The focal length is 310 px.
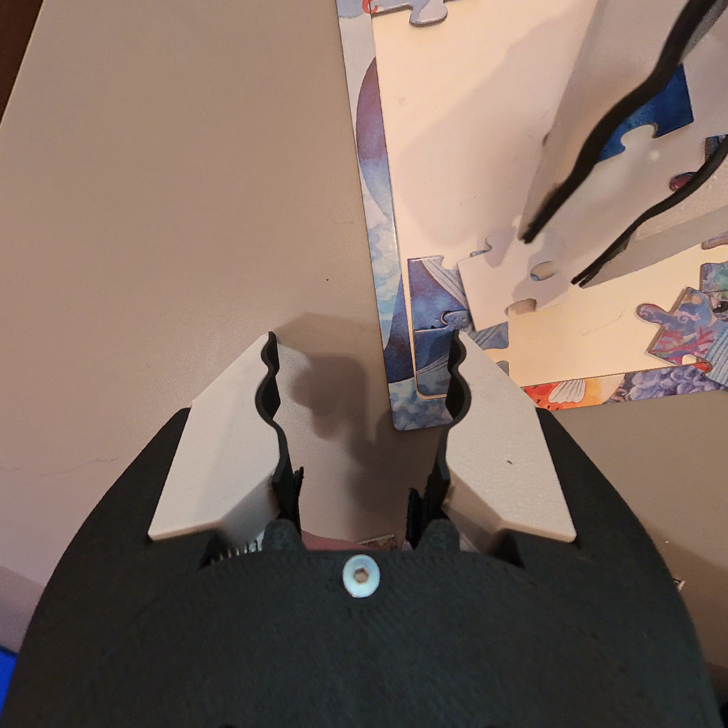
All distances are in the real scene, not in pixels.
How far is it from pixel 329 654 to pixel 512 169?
6.97 inches

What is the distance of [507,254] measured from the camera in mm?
146

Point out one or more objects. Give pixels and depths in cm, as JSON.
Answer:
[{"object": "puzzle board", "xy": [370, 197], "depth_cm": 14.2}, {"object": "beige table", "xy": [177, 197], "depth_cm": 14.3}]

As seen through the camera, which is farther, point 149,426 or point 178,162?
point 149,426

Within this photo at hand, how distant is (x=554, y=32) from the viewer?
0.130 metres

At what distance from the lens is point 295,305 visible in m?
0.151

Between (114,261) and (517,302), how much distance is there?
0.646ft

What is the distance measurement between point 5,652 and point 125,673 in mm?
271

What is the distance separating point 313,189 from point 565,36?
0.125 meters

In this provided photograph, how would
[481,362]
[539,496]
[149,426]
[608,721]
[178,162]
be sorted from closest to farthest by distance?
[608,721]
[539,496]
[481,362]
[178,162]
[149,426]

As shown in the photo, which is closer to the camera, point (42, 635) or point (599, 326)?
point (42, 635)

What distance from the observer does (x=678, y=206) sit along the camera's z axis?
0.260 ft

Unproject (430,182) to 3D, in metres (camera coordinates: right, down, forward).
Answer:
(0.031, -0.084, 0.141)

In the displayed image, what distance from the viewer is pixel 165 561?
0.054 metres

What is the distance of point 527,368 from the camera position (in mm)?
155

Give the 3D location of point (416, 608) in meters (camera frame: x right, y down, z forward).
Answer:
(0.008, 0.036, 0.045)

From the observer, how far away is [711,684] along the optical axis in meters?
0.186

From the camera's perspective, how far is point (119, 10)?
0.427 ft
